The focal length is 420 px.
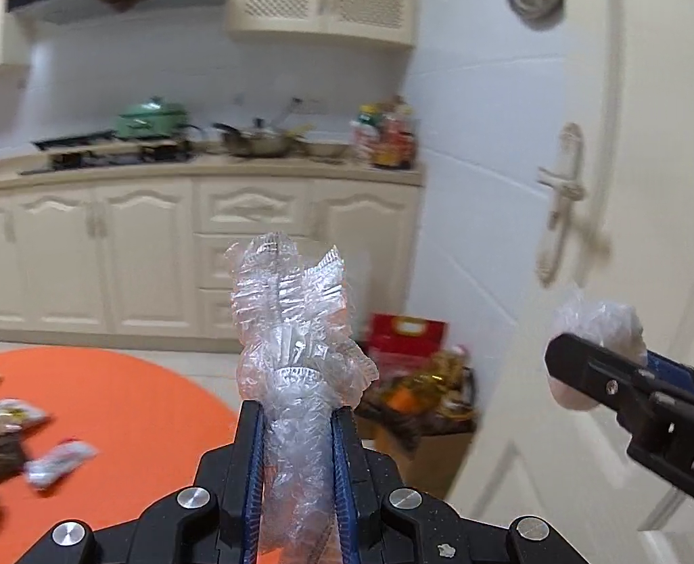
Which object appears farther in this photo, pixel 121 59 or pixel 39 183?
pixel 121 59

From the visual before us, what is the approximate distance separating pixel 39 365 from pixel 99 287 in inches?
55.40

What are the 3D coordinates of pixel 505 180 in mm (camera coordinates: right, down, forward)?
(381, -244, 957)

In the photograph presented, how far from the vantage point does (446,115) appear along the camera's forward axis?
1.326m

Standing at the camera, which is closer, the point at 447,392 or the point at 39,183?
the point at 447,392

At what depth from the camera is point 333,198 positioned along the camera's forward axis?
64.33 inches

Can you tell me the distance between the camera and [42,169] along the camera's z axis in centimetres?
140.9

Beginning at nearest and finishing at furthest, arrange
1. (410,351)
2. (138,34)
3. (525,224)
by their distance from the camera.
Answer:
(525,224), (410,351), (138,34)

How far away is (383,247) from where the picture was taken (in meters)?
1.734

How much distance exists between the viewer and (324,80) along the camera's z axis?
192.5 centimetres

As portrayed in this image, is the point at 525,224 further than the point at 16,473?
Yes

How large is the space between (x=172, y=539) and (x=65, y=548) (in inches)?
0.82

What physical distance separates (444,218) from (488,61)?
0.541m

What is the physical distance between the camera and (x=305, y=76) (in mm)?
1908

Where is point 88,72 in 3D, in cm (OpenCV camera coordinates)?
(-126.2, -110.4, 169.7)

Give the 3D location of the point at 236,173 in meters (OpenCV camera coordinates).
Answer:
(-0.407, -0.413, 1.543)

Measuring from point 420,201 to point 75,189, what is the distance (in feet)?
4.510

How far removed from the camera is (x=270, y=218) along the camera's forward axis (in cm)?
162.6

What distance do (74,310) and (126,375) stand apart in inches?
61.43

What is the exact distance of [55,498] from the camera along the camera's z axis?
0.239 metres

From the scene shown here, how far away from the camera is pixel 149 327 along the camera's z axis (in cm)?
171.3

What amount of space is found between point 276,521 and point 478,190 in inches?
44.25

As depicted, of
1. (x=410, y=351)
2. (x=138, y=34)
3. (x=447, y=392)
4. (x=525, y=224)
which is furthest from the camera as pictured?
(x=138, y=34)
